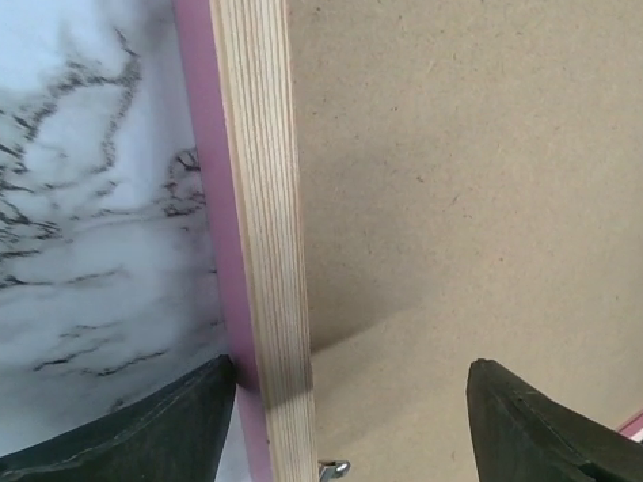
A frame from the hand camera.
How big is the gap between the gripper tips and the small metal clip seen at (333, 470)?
6.2 centimeters.
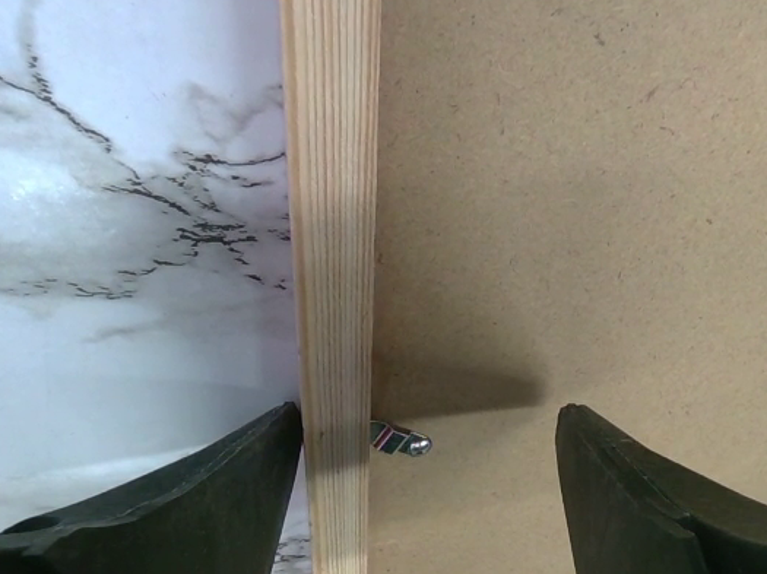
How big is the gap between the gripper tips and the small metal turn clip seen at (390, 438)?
1.4 centimeters.
